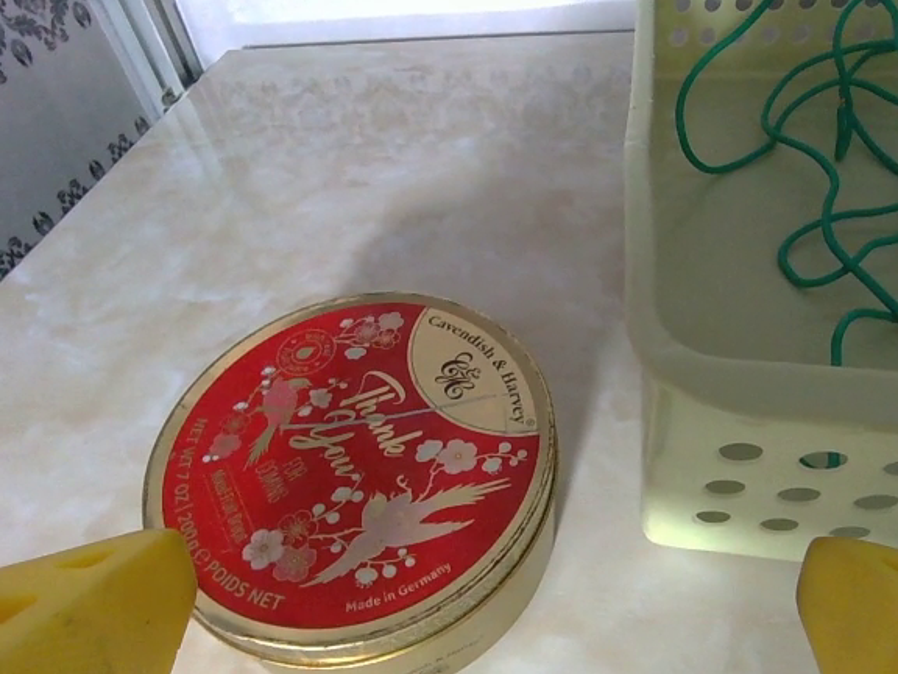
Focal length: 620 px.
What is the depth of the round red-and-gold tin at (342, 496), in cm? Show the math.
Real size ≈ 9.3 cm
Edges: (144, 496), (552, 496)
Apparent size = 552 - 144 = 408 px
Depth = focal length * real size / apparent size = 620 * 9.3 / 408 = 14.1 cm
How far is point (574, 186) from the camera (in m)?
0.275
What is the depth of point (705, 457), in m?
0.117
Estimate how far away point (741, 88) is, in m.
0.315
